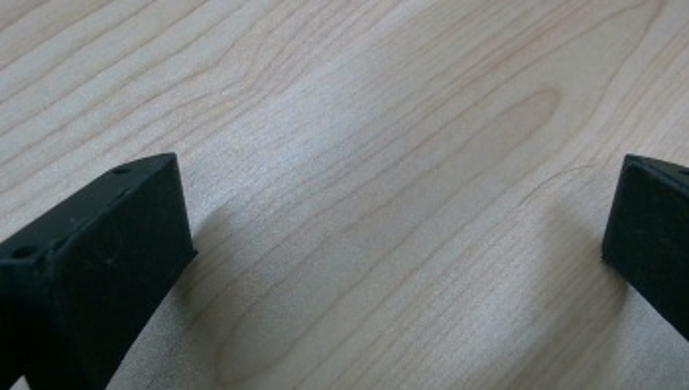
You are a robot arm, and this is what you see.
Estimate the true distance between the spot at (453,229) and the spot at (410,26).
2.3 in
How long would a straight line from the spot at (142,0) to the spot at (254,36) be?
1.4 in
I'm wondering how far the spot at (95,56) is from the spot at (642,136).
5.7 in
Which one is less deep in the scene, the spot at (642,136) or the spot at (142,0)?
The spot at (642,136)
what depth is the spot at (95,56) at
4.7 in
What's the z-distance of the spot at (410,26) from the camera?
4.6 in
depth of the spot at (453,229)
3.8 in
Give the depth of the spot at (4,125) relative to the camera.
4.4 in
